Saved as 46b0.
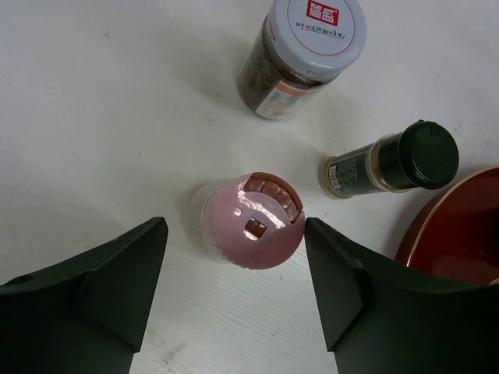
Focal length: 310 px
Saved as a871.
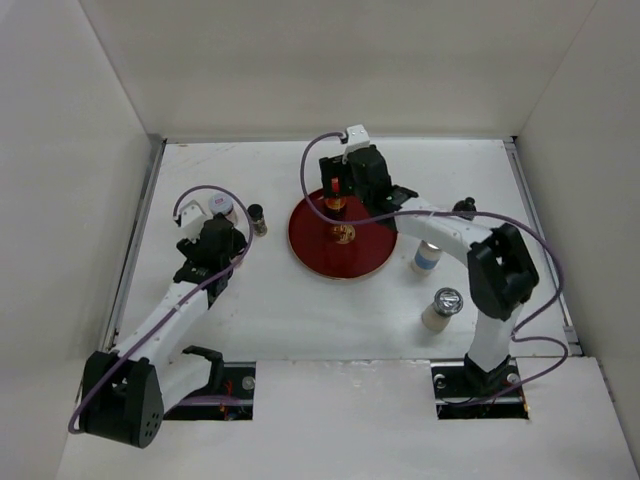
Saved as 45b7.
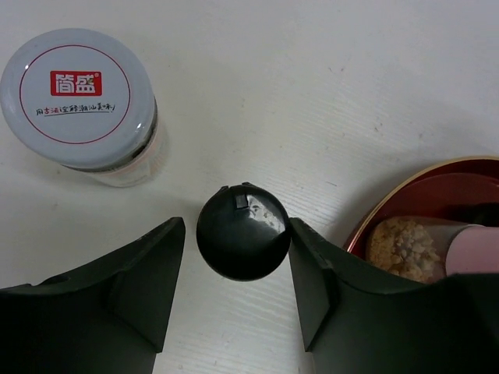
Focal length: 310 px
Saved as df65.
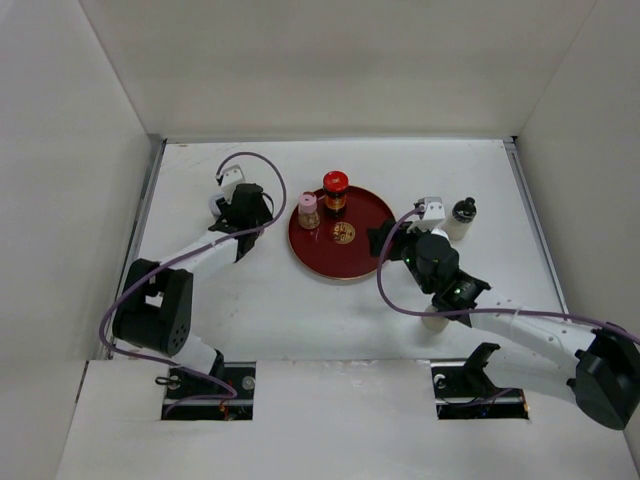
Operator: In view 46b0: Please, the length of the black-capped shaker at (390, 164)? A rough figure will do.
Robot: 10 centimetres
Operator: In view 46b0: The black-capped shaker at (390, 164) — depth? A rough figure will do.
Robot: 18 centimetres
